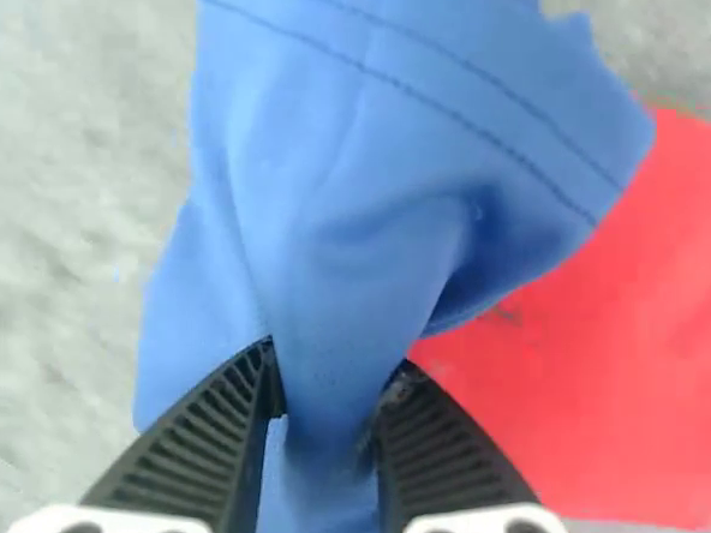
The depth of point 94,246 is 0.279 meters.
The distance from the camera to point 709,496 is 0.203 meters.
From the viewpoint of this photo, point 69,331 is 0.279 meters away.
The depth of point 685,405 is 0.206 meters.
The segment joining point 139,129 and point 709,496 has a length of 0.300 meters.
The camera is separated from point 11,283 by 0.277 meters.
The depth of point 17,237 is 0.277 meters.
